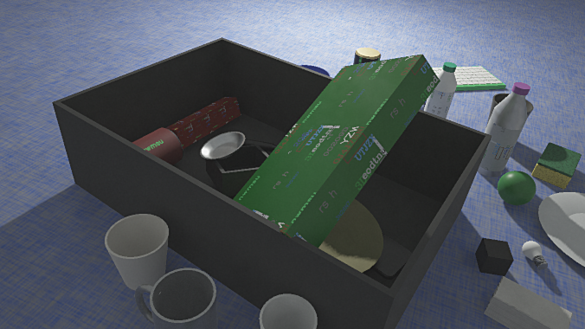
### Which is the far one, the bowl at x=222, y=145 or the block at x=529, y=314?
bowl

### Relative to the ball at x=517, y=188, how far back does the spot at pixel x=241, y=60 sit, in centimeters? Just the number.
15.1

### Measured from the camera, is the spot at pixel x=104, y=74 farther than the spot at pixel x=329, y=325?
yes

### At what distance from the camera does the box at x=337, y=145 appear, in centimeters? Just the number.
55.8

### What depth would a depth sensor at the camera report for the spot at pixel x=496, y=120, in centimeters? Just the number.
85.3

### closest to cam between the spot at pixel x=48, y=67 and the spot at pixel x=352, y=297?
spot at pixel x=352, y=297

